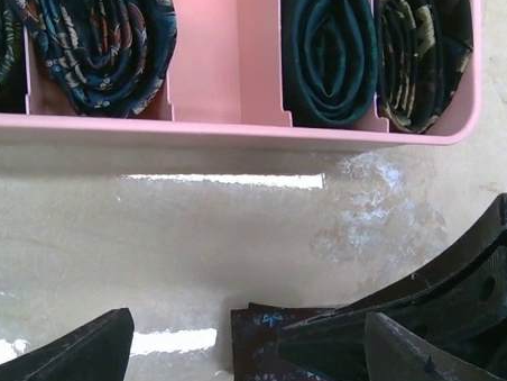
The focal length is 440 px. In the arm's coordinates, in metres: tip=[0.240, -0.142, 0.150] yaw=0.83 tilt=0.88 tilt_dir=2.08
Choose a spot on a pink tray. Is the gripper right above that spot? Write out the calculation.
Pink tray: pixel (220, 99)
Going straight down, the gripper lands at: (175, 283)
Error right in the image: about 0.027 m
Error up in the image: about 0.120 m
Image right, in the arm's axes = (cos(yaw), sin(yaw)) = (cos(0.83), sin(0.83)) = (0.675, 0.738)
Image up, in the arm's axes = (-sin(yaw), cos(yaw)) = (-0.738, 0.675)
Move = error right * image right + error up * image up = 0.027 * (0.675, 0.738) + 0.120 * (-0.738, 0.675) = (-0.070, 0.101) m
Goal = tip + move = (0.240, -0.142) + (-0.070, 0.101) = (0.170, -0.041) m
Distance to move = sqrt((-0.070)^2 + 0.101^2) = 0.123 m
Lined up (within 0.02 m)? 0.123 >= 0.02, so no
